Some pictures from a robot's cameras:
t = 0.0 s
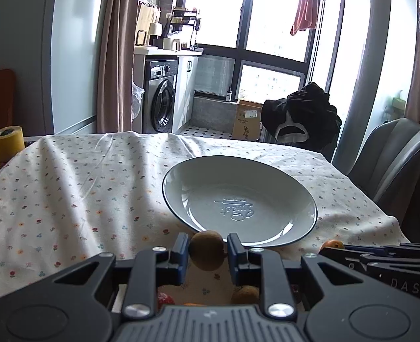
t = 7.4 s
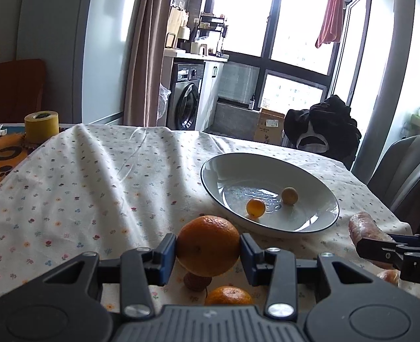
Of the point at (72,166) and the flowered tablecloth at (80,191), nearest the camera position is the flowered tablecloth at (80,191).
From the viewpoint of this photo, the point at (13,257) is 7.2 inches away.
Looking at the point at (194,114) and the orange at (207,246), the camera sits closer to the orange at (207,246).
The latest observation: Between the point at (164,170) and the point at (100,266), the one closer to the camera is the point at (100,266).
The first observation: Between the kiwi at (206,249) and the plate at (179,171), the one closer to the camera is the kiwi.
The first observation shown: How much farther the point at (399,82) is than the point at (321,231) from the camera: 27.4 inches.
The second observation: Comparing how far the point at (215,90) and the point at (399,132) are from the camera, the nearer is the point at (399,132).
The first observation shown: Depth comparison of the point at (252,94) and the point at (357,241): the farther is the point at (252,94).
